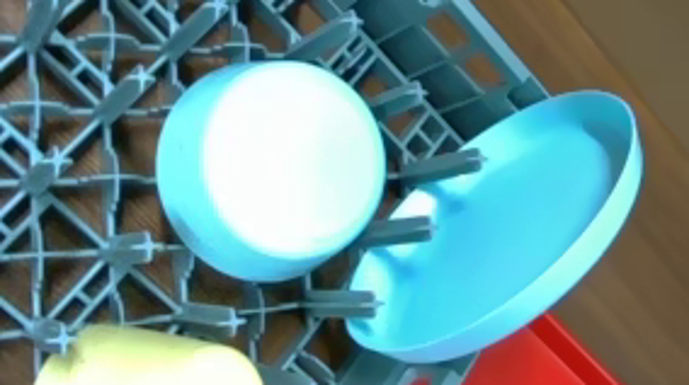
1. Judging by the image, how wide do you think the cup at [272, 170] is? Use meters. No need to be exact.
I'd estimate 0.11 m.
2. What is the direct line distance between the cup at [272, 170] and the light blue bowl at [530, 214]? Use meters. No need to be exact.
It's about 0.13 m.
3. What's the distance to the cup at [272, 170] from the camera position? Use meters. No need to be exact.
I'd estimate 0.38 m.
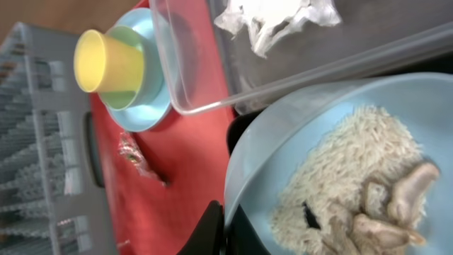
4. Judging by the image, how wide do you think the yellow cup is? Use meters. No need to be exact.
I'd estimate 0.09 m.
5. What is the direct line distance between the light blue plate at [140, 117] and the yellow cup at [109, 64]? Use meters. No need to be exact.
It's about 0.12 m.
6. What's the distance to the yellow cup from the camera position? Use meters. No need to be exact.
I'd estimate 0.27 m.
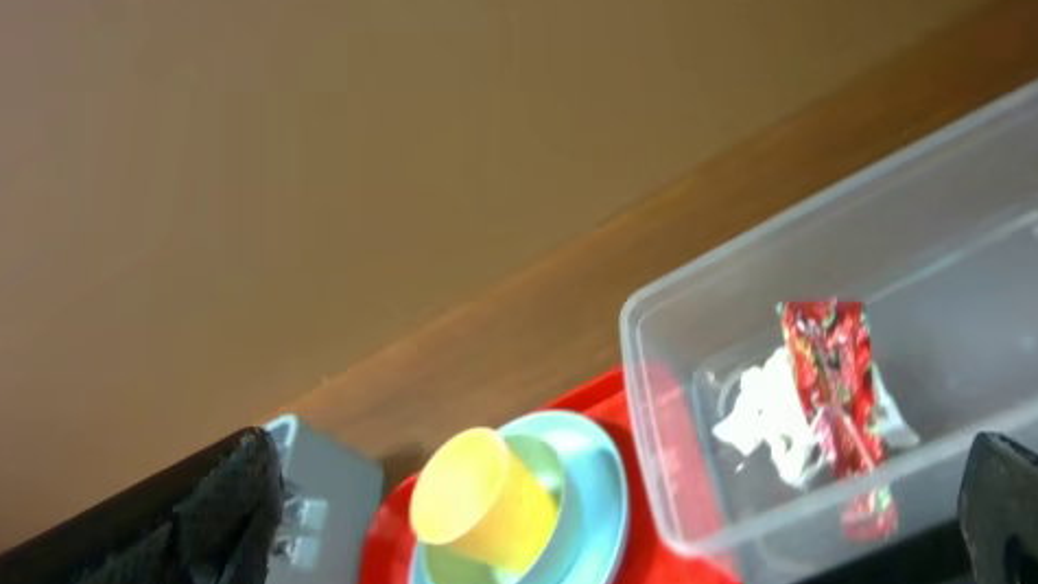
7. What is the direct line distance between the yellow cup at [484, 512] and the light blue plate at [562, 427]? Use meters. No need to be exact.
It's about 0.13 m.
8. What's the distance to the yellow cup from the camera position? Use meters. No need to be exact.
I'd estimate 0.43 m.
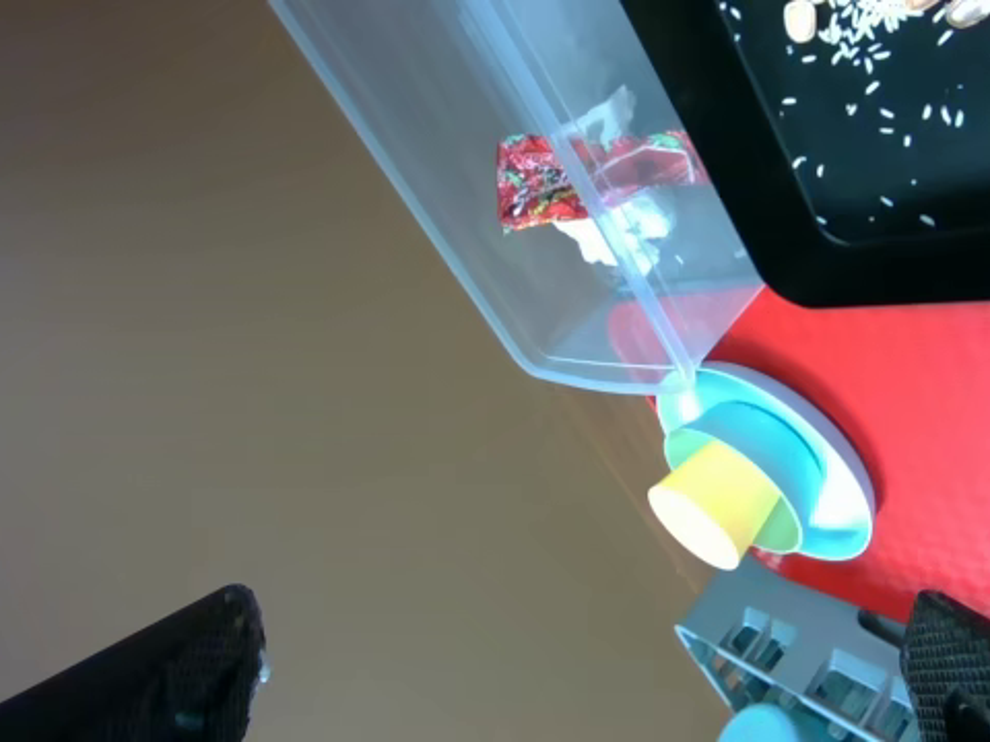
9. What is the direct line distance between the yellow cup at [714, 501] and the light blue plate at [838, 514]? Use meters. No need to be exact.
It's about 0.10 m.
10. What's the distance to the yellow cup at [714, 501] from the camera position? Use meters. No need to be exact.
I'd estimate 0.43 m.
